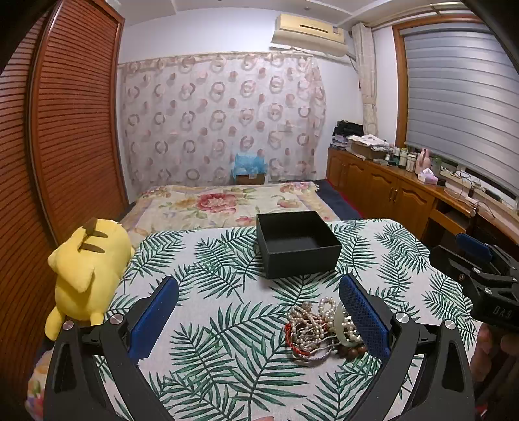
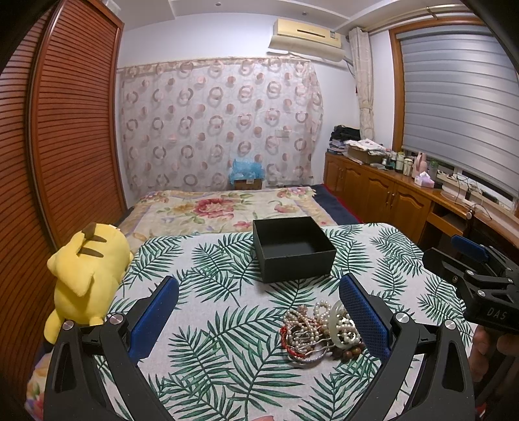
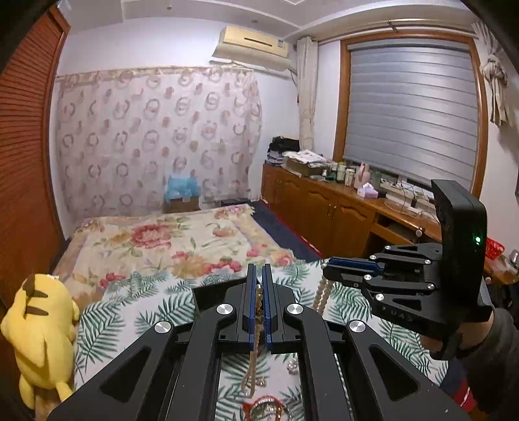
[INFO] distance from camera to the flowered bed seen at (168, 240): 3.6 ft
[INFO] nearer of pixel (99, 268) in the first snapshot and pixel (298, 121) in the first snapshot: pixel (99, 268) in the first snapshot
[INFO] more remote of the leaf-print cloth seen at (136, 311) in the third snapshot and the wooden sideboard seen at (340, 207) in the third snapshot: the wooden sideboard
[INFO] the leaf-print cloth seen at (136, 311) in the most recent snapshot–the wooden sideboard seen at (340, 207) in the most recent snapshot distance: 5.0 ft
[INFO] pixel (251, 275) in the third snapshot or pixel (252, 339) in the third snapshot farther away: pixel (251, 275) in the third snapshot
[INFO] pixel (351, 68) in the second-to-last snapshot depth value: 5.9 ft
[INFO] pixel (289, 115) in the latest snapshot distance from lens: 7.4 ft
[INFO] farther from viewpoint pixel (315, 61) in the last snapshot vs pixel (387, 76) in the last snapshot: pixel (315, 61) in the last snapshot
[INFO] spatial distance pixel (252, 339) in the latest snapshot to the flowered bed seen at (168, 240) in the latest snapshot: 3.8 ft
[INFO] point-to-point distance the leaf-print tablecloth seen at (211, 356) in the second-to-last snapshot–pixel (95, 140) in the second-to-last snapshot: 3.9 ft
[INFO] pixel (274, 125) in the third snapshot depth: 7.3 ft
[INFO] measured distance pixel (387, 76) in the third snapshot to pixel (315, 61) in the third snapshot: 3.0 ft
